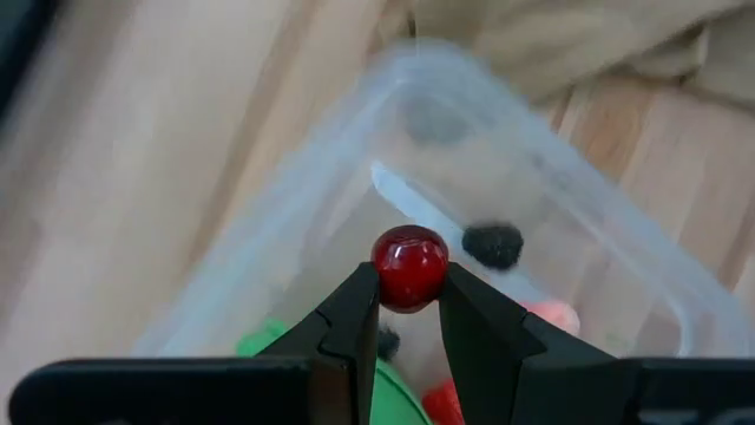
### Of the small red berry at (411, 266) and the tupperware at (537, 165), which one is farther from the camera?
tupperware

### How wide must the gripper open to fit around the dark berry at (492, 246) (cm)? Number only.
2.7

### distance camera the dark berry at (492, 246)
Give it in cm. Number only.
17.4

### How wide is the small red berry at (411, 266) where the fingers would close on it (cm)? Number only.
1.8

